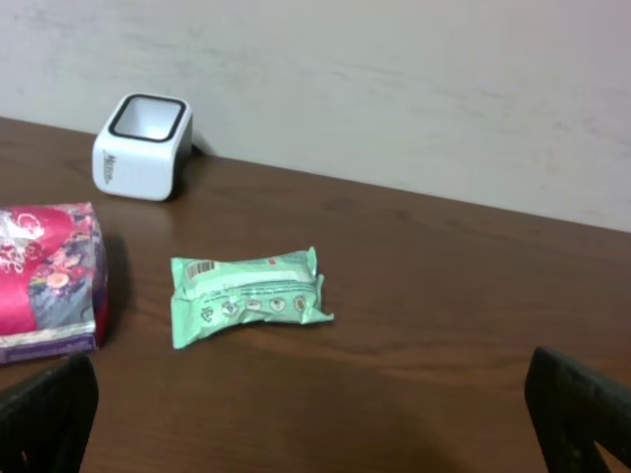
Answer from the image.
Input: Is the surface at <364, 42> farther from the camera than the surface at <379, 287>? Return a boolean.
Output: True
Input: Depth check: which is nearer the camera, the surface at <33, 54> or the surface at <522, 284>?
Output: The surface at <522, 284>, by the look of it.
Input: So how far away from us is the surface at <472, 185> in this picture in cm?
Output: It's about 60.9 cm away.
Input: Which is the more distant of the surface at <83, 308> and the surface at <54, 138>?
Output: The surface at <54, 138> is farther.
